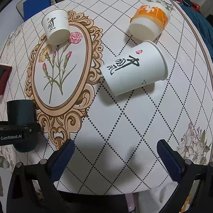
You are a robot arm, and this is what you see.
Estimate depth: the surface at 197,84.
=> 16.9cm.
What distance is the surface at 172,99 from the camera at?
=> 17.4cm.
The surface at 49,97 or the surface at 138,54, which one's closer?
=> The surface at 138,54.
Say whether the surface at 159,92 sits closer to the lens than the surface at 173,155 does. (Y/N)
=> N.
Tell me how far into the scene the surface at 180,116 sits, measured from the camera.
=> 17.1cm.
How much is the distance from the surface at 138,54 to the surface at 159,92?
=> 9.4cm.
